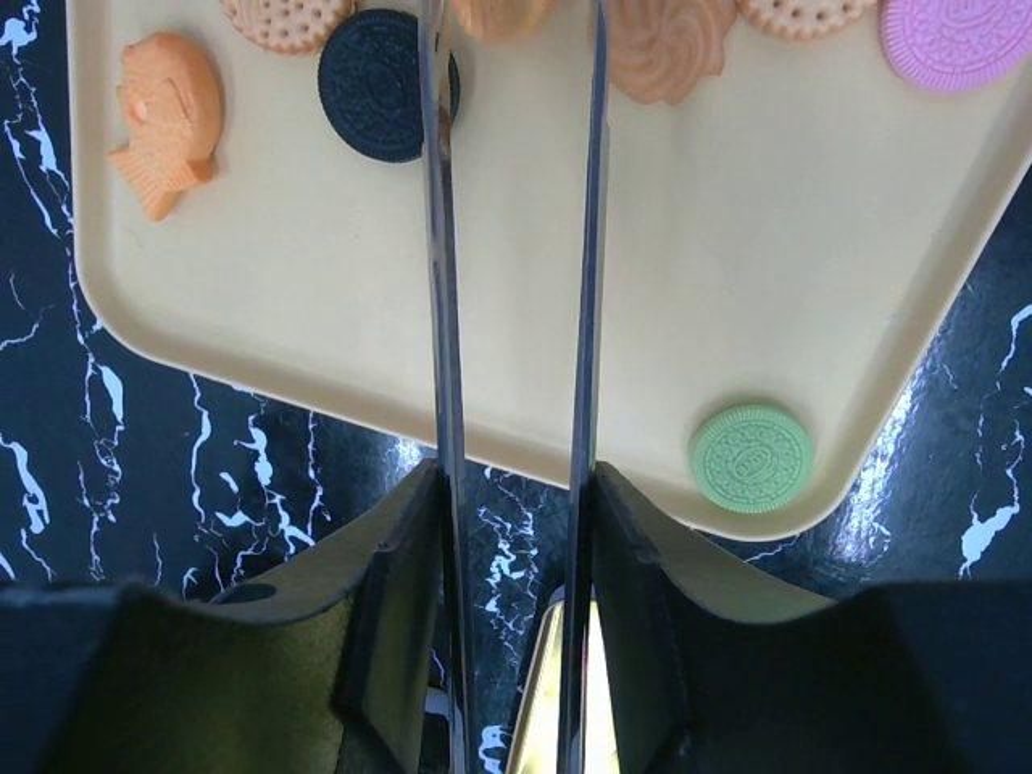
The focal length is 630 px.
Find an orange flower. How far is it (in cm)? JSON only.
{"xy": [665, 45], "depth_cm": 18.7}
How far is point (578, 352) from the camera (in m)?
0.235
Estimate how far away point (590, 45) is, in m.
0.199
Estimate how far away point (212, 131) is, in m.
0.217
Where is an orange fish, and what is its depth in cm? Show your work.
Pixel: (168, 121)
Edges: (156, 220), (178, 34)
Size in pixels = √((178 - 156)² + (220 - 34)²) = 187 px
Actual size ≈ 6.4 cm
Distance from the camera = focal length · actual size / size in pixels = 630 · 6.4 / 187 = 21.6 cm
